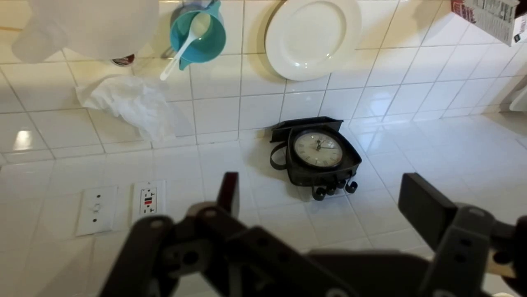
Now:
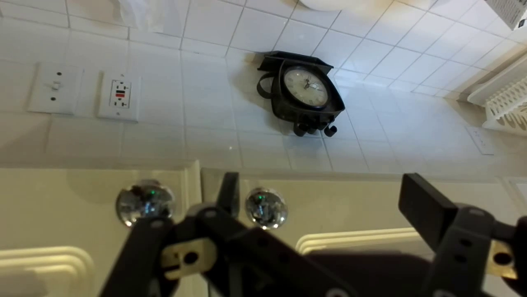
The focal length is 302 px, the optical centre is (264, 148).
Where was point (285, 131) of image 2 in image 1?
[306, 197]
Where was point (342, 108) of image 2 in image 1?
[360, 160]
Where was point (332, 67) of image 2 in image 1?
[341, 120]
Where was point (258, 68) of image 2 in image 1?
[271, 141]
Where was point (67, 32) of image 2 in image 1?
[104, 157]
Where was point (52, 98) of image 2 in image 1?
[94, 219]
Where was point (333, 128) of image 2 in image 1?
[353, 184]
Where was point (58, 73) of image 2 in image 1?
[98, 196]
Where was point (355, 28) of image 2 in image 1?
[352, 82]
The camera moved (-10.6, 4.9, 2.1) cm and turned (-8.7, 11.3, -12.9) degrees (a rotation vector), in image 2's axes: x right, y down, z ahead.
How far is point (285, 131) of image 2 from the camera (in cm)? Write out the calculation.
Match in image 1: (306, 197)
Lens distortion: small
Without the rotation = (306, 197) rotated by (8.7, -11.3, 12.9) degrees = (240, 152)
Shift in x = 240 - 285 = -45 px
Pixels from centre = 240 - 264 = -24 px
Depth = (focal length * move right - pixels from centre * move ahead) / shift = (302 * (-10.6) - (-24) * 2.1) / (-45) = (-3201.2 - (-50.4)) / (-45) = -3150.8 / (-45) = 70.0 cm
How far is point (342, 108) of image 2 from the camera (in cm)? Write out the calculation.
Match in image 1: (360, 160)
Lens distortion: small
Without the rotation = (360, 160) rotated by (8.7, -11.3, 12.9) degrees = (298, 129)
Shift in x = 298 - 342 = -44 px
Pixels from centre = 298 - 264 = 34 px
Depth = (focal length * move right - pixels from centre * move ahead) / shift = (302 * (-10.6) - 34 * 2.1) / (-44) = (-3201.2 - 71.4) / (-44) = -3272.6 / (-44) = 74.4 cm
